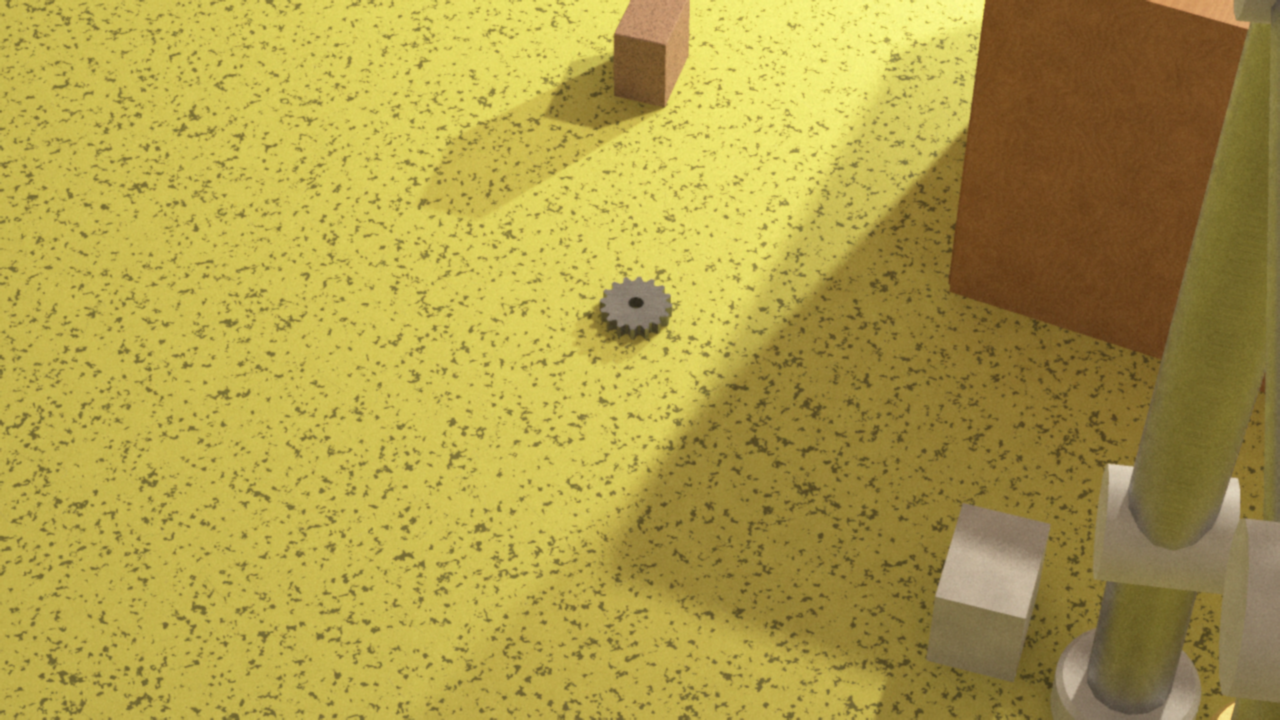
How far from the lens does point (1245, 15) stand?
1137 millimetres

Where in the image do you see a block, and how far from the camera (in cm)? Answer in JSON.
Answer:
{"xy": [987, 592], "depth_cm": 166.9}

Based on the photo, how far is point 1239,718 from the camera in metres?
1.042

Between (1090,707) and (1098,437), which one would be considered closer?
(1090,707)

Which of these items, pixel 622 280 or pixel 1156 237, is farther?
pixel 622 280

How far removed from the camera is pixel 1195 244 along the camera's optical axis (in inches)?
52.00

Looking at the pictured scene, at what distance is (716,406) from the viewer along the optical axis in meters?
1.859

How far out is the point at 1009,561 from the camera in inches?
66.34

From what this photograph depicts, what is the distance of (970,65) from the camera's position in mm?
2090

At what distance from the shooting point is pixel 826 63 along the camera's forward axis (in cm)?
209.1

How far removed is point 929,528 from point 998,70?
305mm

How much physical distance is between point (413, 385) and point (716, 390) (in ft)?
0.690

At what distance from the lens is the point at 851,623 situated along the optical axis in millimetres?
1737

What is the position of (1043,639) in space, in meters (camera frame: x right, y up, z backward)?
(0.259, -0.179, -1.729)

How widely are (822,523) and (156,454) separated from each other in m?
0.453

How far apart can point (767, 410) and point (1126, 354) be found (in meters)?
0.259

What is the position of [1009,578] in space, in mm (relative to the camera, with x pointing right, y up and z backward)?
(230, -136, -1676)
